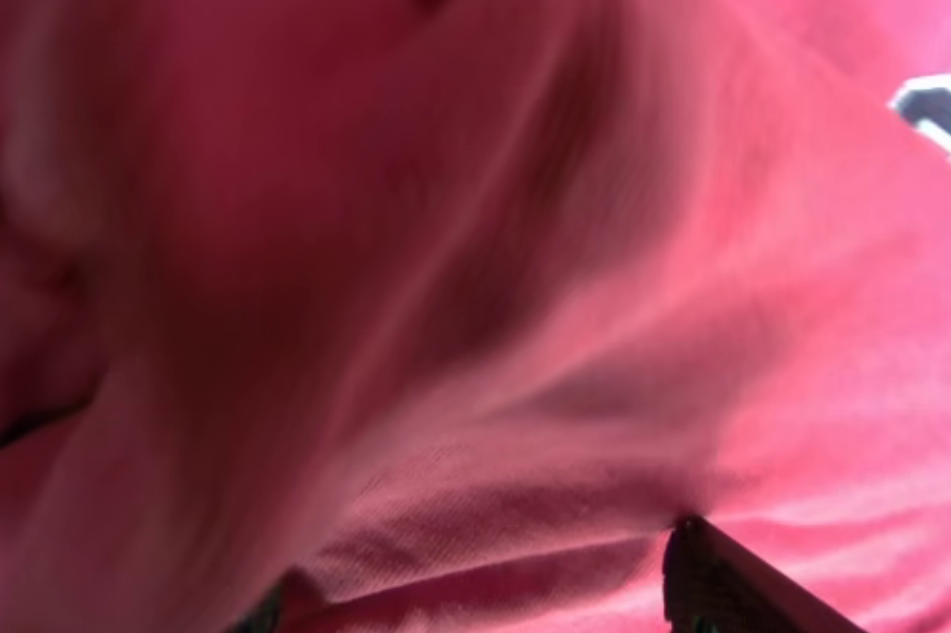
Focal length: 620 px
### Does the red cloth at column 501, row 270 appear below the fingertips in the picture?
No.

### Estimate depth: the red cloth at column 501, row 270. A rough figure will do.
It's roughly 8 centimeters from the lens.

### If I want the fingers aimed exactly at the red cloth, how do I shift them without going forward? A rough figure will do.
Shift 0 centimeters to the right and 4 centimeters up.

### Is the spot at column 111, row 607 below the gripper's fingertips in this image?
Yes.

